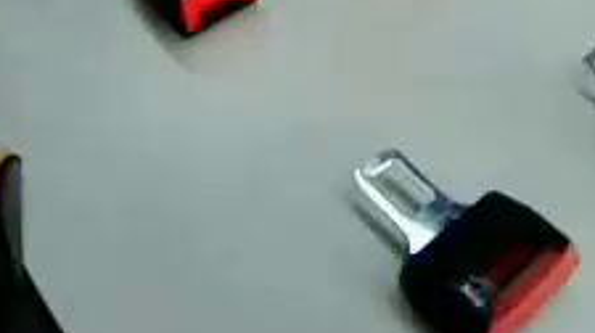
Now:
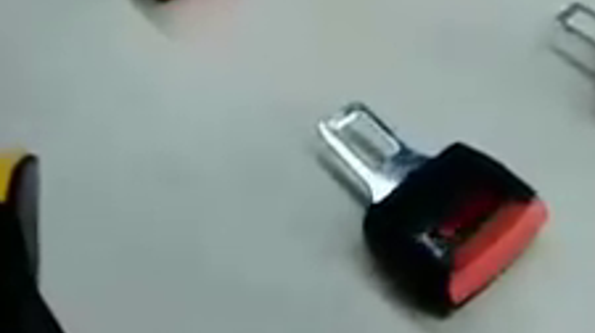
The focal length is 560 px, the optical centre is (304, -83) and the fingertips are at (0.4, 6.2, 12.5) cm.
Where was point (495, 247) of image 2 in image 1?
[532, 294]
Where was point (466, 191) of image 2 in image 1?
[504, 241]
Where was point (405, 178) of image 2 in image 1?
[443, 227]
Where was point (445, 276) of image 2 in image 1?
[485, 324]
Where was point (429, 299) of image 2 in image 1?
out of view
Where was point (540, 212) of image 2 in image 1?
[573, 259]
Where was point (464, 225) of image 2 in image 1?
[502, 275]
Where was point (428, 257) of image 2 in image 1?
[468, 306]
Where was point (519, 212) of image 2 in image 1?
[554, 260]
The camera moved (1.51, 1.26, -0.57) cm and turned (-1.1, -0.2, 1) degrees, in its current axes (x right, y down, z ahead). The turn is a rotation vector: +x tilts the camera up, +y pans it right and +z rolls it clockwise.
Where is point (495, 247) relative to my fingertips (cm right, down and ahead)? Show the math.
Match in image 1: (532, 294)
Lens distortion: too large to triangulate
Depth ≈ 14.5 cm
Right of the camera ≈ 6.0 cm
Down from the camera ≈ 10.3 cm
Offset = (right, down, depth) − fingertips = (6.0, 10.3, 14.5) − (0.4, 6.2, 12.5) = (5.6, 4.1, 2.0) cm
Between the fingers? no
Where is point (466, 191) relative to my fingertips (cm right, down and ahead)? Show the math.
Match in image 1: (504, 241)
Lens distortion: too large to triangulate
Depth ≈ 16.1 cm
Right of the camera ≈ 5.3 cm
Down from the camera ≈ 8.9 cm
Offset = (right, down, depth) − fingertips = (5.3, 8.9, 16.1) − (0.4, 6.2, 12.5) = (4.9, 2.7, 3.6) cm
Between the fingers? no
